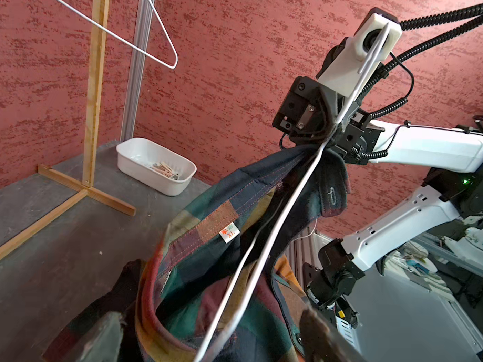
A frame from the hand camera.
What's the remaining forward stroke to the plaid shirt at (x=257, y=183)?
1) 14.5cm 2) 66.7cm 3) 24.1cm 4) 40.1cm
1
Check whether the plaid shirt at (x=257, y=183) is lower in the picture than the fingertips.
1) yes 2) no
2
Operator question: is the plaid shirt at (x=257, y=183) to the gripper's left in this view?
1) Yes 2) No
2
